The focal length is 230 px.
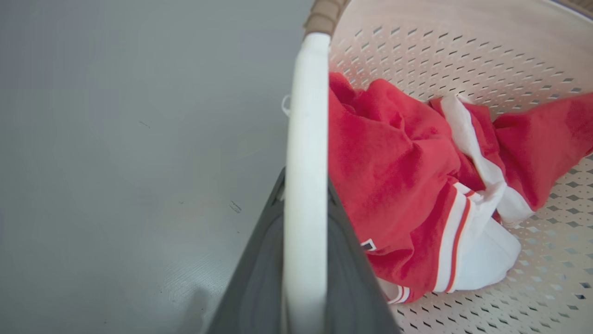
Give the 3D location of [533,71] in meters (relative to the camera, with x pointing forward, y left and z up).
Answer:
(0.160, -0.181, 0.067)

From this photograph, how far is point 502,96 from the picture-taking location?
0.597 feet

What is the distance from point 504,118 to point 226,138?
10.28 inches

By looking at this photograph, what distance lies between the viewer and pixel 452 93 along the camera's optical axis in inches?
7.36

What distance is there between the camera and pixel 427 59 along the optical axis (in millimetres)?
172

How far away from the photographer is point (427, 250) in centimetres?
15.5

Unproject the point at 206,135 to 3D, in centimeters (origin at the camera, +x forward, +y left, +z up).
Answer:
(25.4, 10.0, 2.7)

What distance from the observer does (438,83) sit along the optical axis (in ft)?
0.610

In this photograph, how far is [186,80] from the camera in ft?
0.846

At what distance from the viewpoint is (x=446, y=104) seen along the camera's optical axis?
18.8cm

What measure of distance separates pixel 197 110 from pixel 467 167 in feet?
0.856

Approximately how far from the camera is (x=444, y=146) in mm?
140

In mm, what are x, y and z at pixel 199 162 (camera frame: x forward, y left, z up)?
(249, 106, -4)

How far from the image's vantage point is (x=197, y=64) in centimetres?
26.3

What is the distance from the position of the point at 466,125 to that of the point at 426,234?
0.281 ft

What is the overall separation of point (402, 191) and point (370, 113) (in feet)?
0.163

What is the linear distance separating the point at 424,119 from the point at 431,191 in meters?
0.049

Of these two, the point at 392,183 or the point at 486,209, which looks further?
the point at 486,209

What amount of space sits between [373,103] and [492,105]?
137mm

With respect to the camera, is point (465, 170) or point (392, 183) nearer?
point (392, 183)
